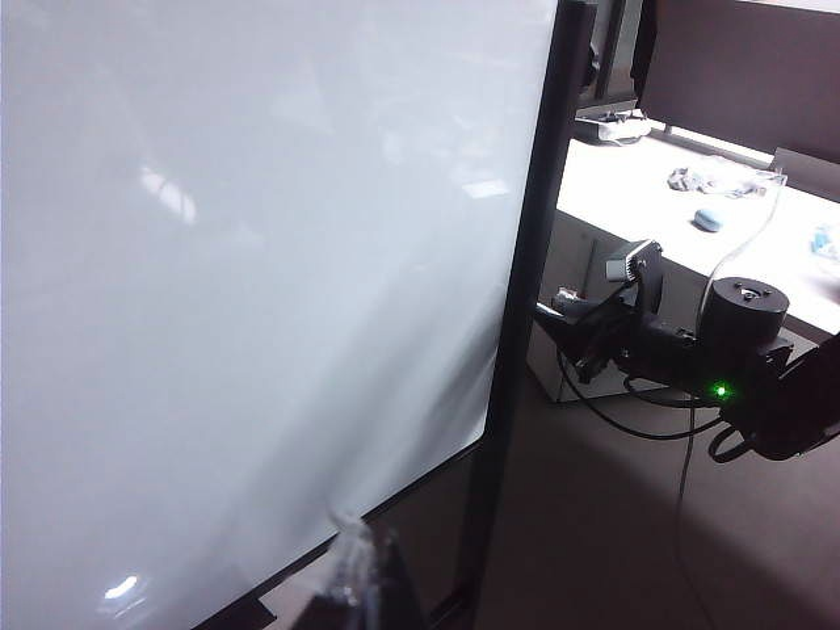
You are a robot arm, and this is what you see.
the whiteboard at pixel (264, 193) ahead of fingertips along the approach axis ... 29.7 centimeters
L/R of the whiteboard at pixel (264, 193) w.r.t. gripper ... left
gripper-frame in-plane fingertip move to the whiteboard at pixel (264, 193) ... left by 9.8 centimeters, then down by 3.4 centimeters
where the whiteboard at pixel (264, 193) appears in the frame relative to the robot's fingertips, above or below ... above
